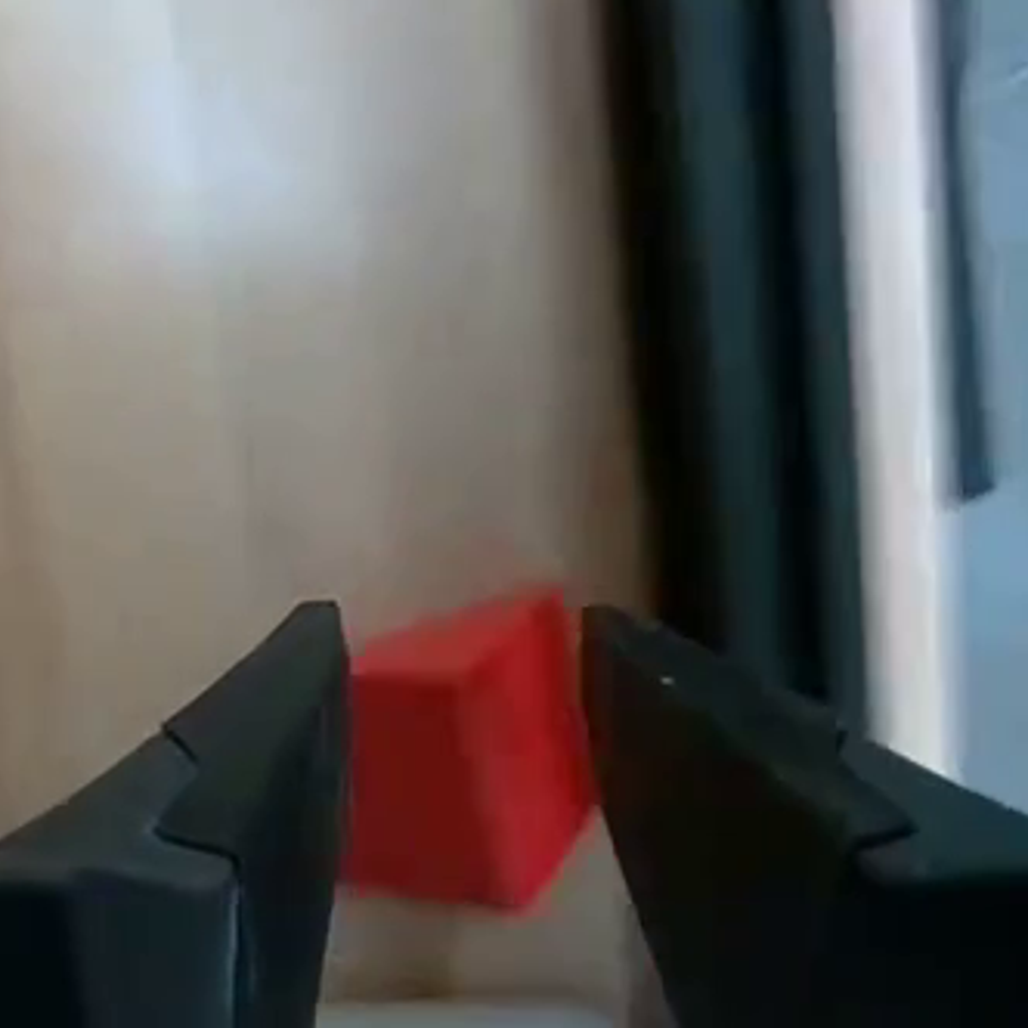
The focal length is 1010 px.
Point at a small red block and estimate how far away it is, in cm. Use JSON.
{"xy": [456, 766], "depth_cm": 11.9}
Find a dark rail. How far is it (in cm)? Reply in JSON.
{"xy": [735, 317], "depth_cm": 12.3}
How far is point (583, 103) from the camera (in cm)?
12.7
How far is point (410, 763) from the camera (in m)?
0.12
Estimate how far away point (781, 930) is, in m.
0.07
